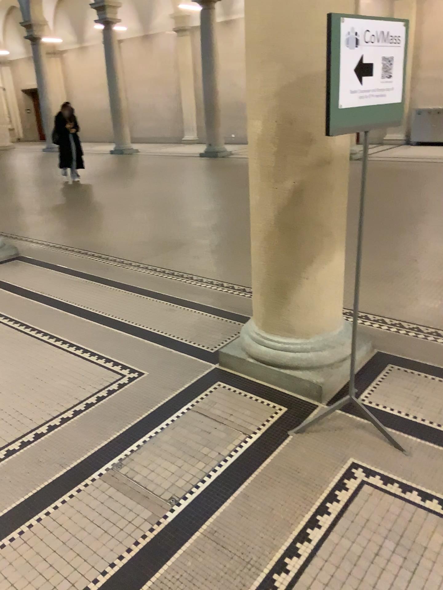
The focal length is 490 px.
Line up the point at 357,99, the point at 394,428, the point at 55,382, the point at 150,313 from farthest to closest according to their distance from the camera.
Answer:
the point at 150,313
the point at 55,382
the point at 394,428
the point at 357,99

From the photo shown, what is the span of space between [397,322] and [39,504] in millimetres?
2589

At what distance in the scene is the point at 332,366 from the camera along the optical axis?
2.79m

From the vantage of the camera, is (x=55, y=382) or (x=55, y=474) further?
(x=55, y=382)

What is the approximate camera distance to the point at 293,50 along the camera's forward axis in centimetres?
228

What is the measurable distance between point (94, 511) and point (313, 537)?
2.91 feet

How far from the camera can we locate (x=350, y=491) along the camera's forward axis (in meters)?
2.05

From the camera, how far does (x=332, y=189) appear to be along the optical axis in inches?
101

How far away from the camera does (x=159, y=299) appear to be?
4.16 m

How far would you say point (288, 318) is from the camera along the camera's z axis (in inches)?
109

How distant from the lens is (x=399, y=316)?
362 cm

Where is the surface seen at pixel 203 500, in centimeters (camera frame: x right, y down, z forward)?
(-7, 88, 204)

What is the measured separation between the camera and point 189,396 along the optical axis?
9.11ft

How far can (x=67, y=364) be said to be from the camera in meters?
3.22

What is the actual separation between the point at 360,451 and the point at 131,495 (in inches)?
41.4

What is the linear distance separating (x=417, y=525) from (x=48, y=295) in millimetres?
3512

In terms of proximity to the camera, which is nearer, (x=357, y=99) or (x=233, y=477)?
(x=357, y=99)

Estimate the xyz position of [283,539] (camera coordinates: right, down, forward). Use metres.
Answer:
(0.24, 0.94, 1.83)

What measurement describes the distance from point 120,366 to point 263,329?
0.97m

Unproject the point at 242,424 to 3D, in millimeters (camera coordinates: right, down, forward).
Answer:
(112, 698, 2516)

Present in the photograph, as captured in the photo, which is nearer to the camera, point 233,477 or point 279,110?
point 233,477

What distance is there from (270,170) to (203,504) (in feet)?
5.27

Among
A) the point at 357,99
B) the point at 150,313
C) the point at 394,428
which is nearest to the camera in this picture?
the point at 357,99
